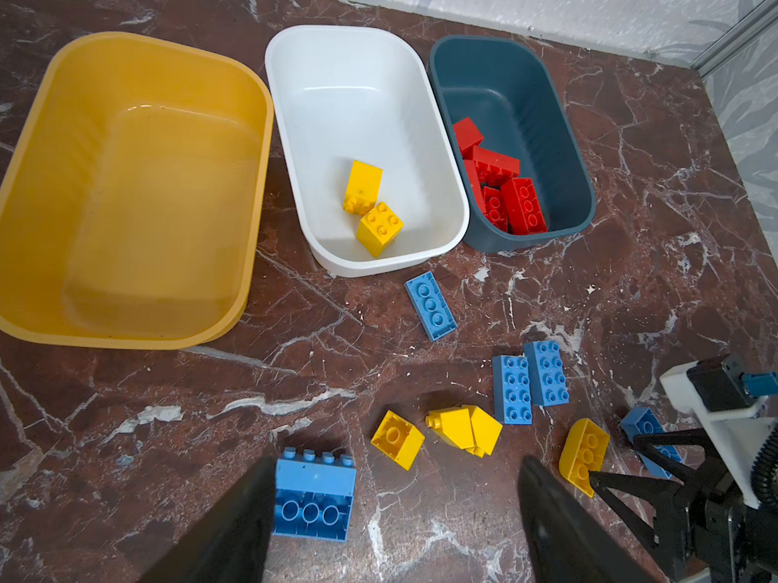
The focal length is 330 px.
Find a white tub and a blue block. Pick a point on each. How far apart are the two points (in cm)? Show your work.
White tub: pixel (347, 77), depth ≈ 38.2 cm
Blue block: pixel (422, 288), depth ≈ 35.2 cm
Gap in the image plane ≈ 24.6 cm
Depth gap = 38.2 − 35.2 = 3.0 cm
Straight-line distance = √(gap in the image plane² + depth gap²) = √(24.6² + 3.0²) = 24.8 cm
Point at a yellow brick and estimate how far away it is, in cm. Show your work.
Location: (380, 225)
Opposite edges: (363, 244), (393, 213)
Size in pixels = √((393 − 363)² + (244 − 213)²) = 43 px
Actual size ≈ 4.3 cm
Distance = focal length × actual size / size in pixels = 330 × 4.3 / 43 = 33.0 cm
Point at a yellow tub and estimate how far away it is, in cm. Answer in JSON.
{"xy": [117, 248], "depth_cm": 28.7}
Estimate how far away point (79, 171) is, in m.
0.279
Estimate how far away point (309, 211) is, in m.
0.344
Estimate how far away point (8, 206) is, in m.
0.223
